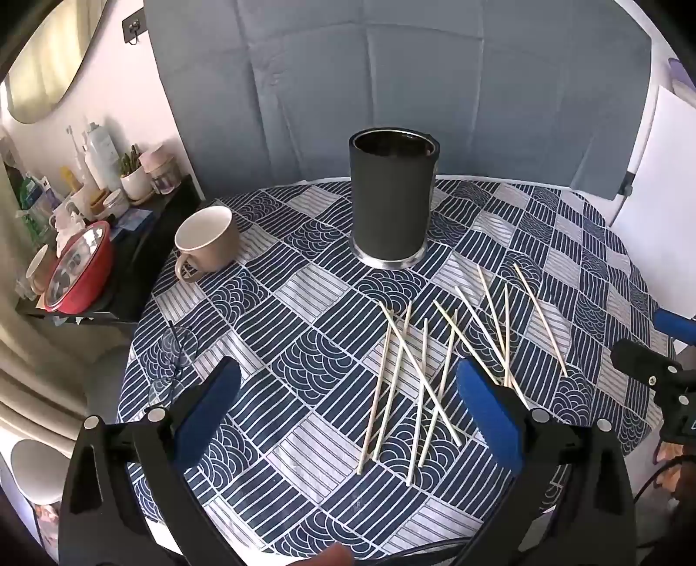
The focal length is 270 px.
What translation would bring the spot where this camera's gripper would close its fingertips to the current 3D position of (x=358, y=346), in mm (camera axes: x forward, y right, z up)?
(168, 14, -36)

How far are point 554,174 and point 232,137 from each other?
73.9cm

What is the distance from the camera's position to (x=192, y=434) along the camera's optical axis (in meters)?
0.07

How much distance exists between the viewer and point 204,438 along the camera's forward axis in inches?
2.80

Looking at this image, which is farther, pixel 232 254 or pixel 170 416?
pixel 232 254

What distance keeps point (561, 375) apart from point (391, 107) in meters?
0.49

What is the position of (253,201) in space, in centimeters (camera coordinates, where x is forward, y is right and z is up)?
(49.5, -18.6, 16.3)

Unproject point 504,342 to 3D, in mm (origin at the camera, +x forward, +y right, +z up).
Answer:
(285, 195, -73)

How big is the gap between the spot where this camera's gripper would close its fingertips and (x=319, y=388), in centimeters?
16.2

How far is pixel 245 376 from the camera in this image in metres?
0.28

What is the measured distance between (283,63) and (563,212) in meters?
0.65

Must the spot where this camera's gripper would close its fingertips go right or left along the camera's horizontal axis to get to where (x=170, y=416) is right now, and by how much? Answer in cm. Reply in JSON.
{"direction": "left", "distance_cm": 5.5}

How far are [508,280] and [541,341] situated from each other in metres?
0.10

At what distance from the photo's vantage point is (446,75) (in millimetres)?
336

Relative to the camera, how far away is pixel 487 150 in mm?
454

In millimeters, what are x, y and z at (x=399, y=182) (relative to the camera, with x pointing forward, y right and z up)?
(270, 56, 108)

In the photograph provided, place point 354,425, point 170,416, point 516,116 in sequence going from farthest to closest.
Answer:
point 516,116, point 354,425, point 170,416

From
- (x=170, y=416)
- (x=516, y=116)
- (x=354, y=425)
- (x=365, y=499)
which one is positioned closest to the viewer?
(x=170, y=416)

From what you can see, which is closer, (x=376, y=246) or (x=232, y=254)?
(x=376, y=246)

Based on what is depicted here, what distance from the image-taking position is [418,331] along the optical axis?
306 millimetres

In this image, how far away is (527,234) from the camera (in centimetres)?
40.6

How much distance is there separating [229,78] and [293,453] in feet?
1.83

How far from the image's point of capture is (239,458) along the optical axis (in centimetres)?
21.9

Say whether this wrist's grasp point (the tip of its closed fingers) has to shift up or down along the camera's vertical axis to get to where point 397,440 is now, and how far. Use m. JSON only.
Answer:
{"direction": "down", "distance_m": 0.121}

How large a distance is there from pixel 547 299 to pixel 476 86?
15.17 inches

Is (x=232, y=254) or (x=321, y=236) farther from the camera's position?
(x=321, y=236)

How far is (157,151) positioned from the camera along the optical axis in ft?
1.25
